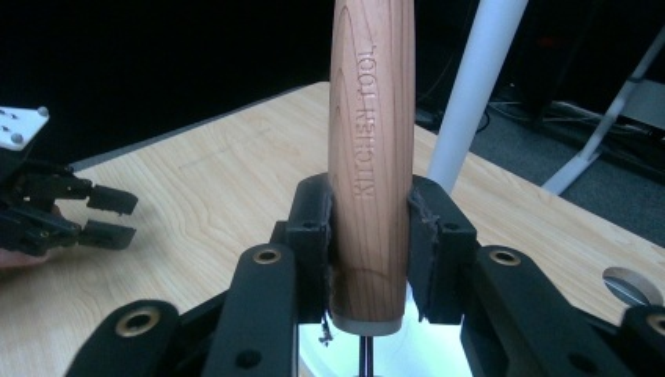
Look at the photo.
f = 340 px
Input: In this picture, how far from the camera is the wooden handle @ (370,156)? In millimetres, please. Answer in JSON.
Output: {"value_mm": 90}
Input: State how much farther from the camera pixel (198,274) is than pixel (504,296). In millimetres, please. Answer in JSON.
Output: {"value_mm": 279}
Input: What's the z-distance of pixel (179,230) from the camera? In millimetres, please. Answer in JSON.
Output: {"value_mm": 380}
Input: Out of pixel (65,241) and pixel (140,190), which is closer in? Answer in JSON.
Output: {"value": "pixel (65,241)"}
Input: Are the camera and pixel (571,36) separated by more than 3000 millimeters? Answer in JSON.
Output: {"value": false}
